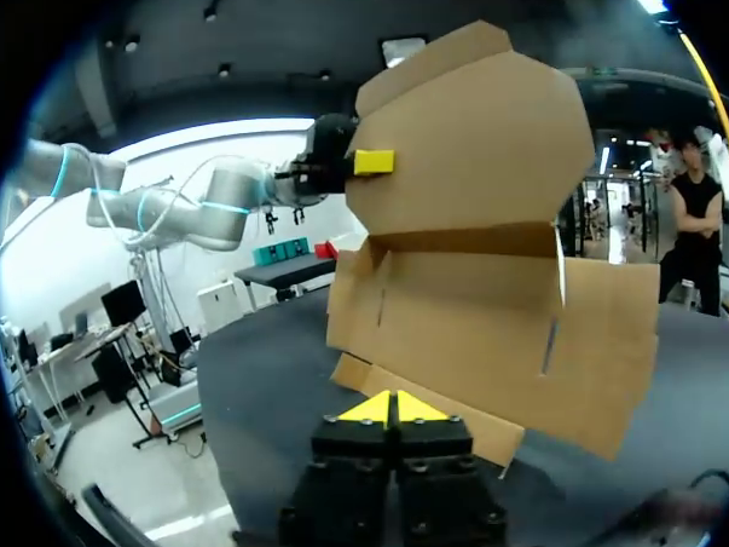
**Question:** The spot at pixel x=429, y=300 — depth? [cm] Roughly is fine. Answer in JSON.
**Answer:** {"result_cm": 24}

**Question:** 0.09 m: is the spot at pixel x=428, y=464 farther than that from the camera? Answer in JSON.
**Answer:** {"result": false}

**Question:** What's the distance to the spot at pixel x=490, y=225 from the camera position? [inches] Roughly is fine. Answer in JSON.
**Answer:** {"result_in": 6}

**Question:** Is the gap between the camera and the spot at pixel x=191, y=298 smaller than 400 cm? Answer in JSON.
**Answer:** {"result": true}

